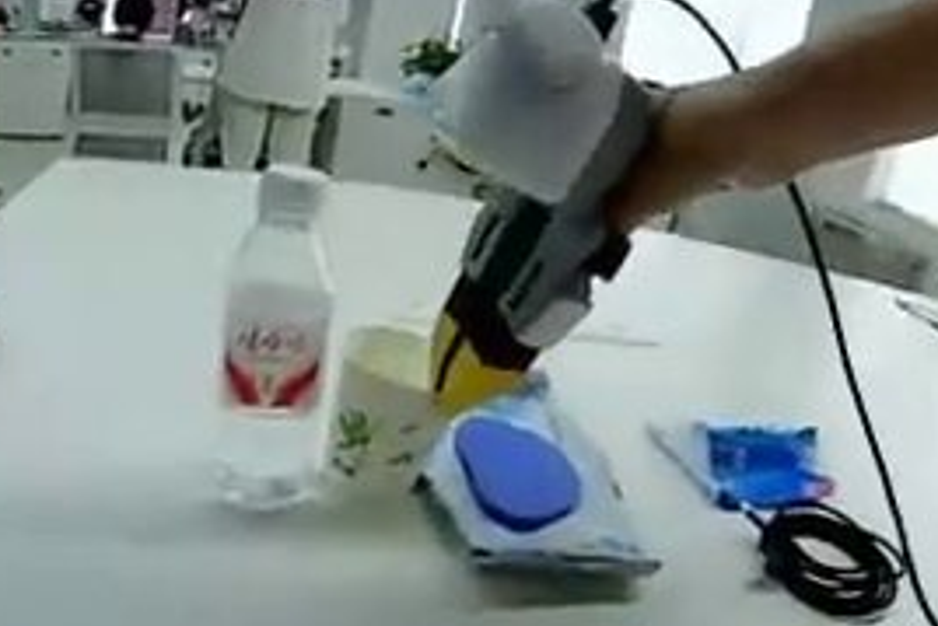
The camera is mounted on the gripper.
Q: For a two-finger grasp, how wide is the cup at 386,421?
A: 0.055 metres
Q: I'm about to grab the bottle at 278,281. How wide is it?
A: 0.049 metres
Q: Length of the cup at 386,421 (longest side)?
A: 0.090 metres
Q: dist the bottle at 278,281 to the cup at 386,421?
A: 0.094 metres
